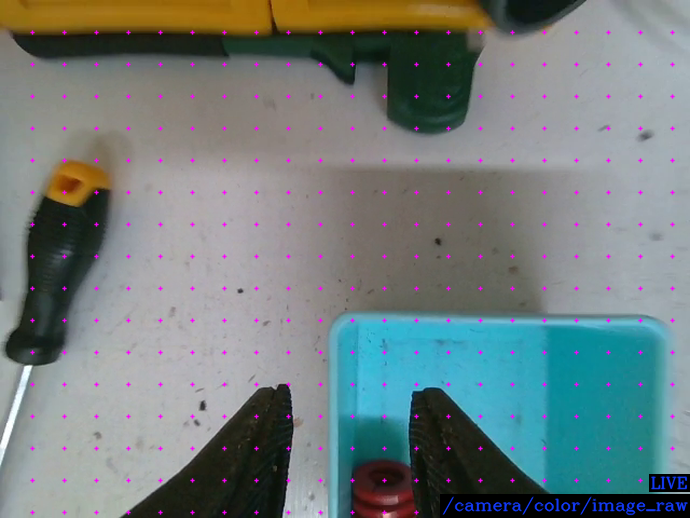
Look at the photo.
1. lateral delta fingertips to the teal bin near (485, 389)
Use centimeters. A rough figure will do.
right: 6 centimeters
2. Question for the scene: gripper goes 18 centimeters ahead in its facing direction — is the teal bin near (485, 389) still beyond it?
no
